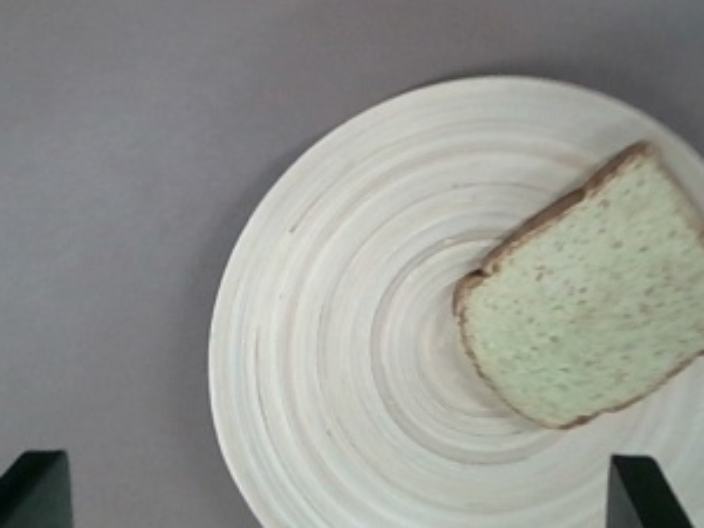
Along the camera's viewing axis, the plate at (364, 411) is 51.5 centimetres out.
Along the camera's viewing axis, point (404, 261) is 50.0 centimetres out.
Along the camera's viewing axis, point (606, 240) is 46.9 centimetres out.
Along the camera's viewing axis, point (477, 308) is 48.9 centimetres out.
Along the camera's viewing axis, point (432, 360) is 51.6 centimetres out.
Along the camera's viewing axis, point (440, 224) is 49.5 centimetres out.
